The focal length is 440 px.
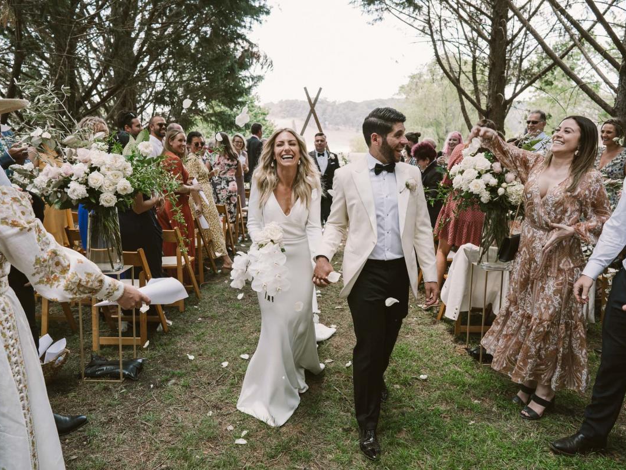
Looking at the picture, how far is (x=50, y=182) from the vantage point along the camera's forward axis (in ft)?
12.3

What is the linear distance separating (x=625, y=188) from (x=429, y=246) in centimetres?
141

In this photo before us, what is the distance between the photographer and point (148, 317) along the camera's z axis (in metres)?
5.63

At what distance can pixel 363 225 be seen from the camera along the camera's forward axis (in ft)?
11.0

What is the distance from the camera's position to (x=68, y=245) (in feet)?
19.3

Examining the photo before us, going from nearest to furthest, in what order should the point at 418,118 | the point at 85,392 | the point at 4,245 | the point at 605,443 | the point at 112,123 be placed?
the point at 4,245 < the point at 605,443 < the point at 85,392 < the point at 112,123 < the point at 418,118

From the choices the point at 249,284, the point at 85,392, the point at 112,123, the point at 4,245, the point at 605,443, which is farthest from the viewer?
the point at 112,123

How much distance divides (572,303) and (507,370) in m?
0.85

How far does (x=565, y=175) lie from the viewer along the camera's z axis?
11.6 ft

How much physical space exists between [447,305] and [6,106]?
15.1ft

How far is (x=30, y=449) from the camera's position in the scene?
6.59 feet

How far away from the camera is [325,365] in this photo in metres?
4.63

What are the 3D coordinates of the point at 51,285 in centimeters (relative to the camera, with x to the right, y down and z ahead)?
(-120, 23, 204)

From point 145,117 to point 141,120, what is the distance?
28.7 inches

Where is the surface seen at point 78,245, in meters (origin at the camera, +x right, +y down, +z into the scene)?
(-2.86, 0.13, 5.40)

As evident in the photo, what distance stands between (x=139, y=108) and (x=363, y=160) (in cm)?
1259

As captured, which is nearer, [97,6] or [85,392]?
[85,392]

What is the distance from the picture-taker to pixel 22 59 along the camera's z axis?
904cm

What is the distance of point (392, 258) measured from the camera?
3.34 m

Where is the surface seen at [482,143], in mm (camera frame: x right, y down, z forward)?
(1586, -852, 4025)

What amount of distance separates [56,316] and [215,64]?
10160mm

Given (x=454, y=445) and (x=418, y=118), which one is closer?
(x=454, y=445)

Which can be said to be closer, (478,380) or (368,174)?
(368,174)
